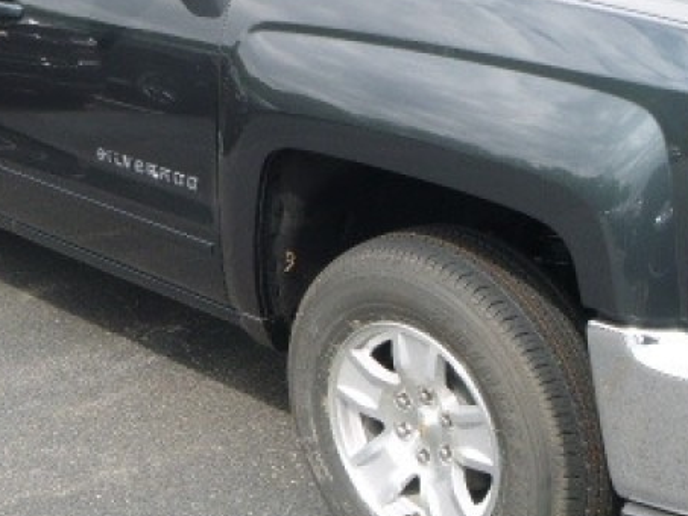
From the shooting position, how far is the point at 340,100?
2.71 metres

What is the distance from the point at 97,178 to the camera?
3518 millimetres

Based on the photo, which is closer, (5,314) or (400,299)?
(400,299)

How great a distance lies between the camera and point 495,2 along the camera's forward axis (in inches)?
99.0

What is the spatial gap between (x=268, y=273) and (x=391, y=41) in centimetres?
77

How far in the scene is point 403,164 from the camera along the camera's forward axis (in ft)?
8.61

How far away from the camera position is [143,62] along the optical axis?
321cm

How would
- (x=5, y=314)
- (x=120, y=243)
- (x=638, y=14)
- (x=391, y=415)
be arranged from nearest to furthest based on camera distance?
(x=638, y=14)
(x=391, y=415)
(x=120, y=243)
(x=5, y=314)

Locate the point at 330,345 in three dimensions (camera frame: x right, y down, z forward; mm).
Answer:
(-30, 197, 2911)

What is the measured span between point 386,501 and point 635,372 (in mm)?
856

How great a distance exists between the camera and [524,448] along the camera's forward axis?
252 centimetres

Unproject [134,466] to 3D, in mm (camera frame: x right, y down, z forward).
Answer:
(-573, 570, 3570)

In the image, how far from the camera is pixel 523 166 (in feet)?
7.82

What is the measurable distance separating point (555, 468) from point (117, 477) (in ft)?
4.81

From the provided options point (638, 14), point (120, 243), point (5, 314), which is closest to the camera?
point (638, 14)

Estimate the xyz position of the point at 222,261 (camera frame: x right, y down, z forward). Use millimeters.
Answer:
(-305, 7, 3211)

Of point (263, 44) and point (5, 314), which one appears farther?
point (5, 314)

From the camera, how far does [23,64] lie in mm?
3641

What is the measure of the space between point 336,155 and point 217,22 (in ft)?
1.65

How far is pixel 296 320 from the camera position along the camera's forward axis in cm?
300

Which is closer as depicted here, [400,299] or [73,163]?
[400,299]

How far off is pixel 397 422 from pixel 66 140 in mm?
1342

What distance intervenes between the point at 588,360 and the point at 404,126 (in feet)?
1.96
